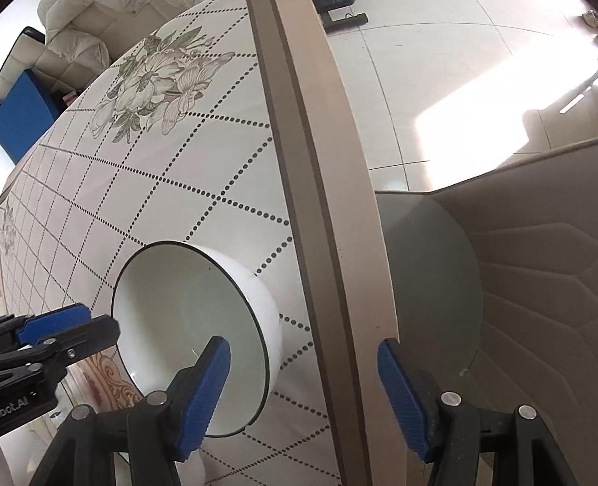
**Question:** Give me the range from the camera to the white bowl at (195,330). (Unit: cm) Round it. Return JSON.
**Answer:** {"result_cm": 18}

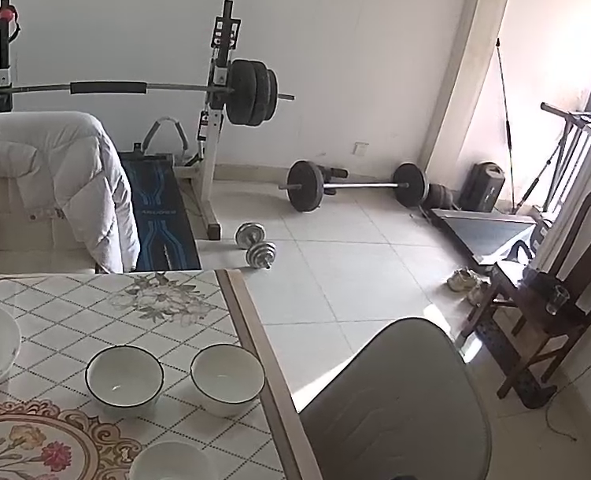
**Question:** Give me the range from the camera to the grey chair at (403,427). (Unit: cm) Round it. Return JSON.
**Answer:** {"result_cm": 78}

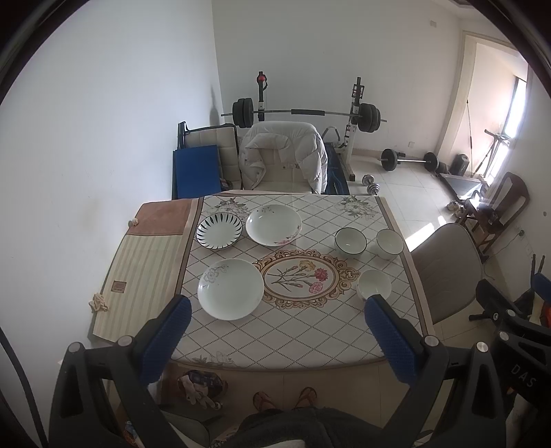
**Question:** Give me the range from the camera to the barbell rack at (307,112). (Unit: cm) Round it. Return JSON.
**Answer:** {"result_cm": 180}

